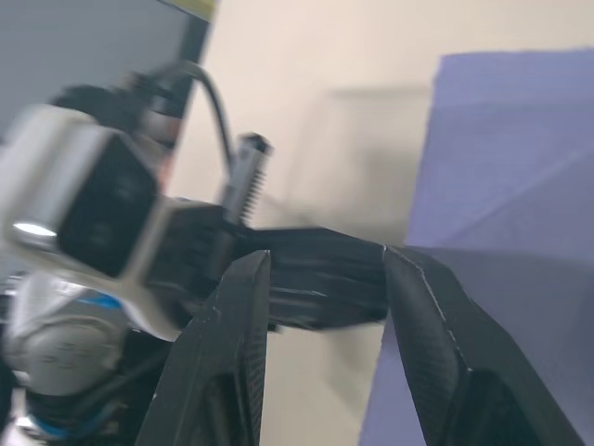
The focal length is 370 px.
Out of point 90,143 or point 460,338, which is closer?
point 460,338

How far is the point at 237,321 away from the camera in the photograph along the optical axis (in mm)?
64

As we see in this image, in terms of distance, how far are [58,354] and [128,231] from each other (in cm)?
14.4

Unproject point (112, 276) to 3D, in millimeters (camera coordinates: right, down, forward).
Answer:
(-61, 19, 119)

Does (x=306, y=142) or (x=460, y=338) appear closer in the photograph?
(x=460, y=338)

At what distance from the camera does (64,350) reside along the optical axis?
0.212 meters

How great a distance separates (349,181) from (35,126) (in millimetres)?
140

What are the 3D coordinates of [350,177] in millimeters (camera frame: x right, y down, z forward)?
(29, -23, 197)

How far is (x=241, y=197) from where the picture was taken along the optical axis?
0.504 feet

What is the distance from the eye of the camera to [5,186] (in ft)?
0.306

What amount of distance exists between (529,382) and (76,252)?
0.364 feet

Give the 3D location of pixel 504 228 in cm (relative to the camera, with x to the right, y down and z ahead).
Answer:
(5.8, 0.2, 10.1)

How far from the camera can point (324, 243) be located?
0.118m

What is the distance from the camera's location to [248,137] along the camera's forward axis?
6.33 inches

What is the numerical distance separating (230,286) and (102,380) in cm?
22.2

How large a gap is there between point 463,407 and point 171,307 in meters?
0.115

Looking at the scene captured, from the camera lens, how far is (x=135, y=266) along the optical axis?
0.128m

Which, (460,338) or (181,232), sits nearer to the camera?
(460,338)

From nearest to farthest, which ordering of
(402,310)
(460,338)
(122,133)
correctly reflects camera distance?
1. (460,338)
2. (402,310)
3. (122,133)

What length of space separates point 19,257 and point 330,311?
89 mm

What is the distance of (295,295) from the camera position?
112 mm

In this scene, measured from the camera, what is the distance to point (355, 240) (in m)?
0.113

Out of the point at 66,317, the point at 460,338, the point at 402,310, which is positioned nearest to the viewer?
the point at 460,338
